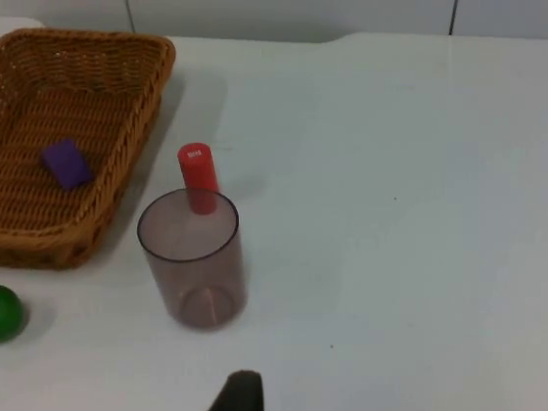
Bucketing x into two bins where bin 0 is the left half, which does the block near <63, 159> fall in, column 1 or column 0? column 0
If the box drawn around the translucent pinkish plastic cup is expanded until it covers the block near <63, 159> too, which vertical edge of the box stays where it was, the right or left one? right
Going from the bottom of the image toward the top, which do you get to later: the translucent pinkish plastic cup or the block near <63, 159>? the block
